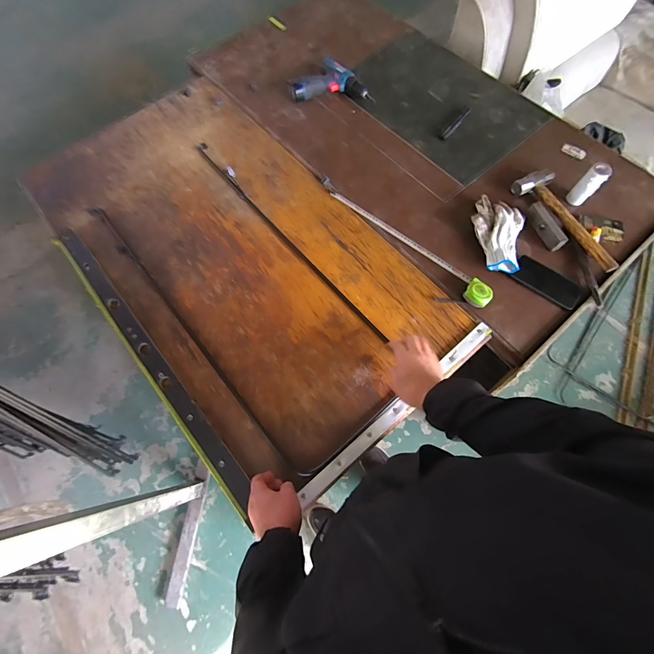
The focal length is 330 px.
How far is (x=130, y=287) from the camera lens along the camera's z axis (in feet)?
2.646

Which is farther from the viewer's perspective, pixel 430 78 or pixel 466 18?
pixel 466 18

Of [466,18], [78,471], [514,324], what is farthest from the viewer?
[78,471]

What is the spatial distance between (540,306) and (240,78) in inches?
43.91

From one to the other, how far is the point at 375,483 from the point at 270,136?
3.199 ft

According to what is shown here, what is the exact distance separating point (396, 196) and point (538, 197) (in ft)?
1.179

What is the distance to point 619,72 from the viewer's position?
5.001 feet

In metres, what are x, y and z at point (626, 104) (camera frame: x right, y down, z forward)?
(1.414, -1.051, 1.556)

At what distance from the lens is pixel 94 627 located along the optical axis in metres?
1.201

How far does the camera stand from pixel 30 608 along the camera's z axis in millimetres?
1204

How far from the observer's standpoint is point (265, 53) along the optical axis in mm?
1097

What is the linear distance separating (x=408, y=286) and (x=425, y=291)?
0.042m

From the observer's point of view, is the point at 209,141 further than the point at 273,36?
No

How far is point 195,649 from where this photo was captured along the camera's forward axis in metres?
1.187

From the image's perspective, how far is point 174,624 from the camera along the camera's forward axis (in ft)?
3.869

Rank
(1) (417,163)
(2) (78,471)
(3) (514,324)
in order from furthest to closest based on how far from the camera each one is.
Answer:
(2) (78,471), (1) (417,163), (3) (514,324)

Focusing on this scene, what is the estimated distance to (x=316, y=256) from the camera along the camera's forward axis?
0.830m

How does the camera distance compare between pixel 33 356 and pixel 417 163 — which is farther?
pixel 33 356

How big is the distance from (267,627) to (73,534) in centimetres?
51.2

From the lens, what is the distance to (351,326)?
75.8cm

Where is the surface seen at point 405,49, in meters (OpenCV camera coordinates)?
(0.266, -0.936, 1.110)

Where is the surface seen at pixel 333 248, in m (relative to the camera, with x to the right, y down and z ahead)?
(0.016, -0.200, 0.839)

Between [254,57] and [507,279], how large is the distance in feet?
3.530
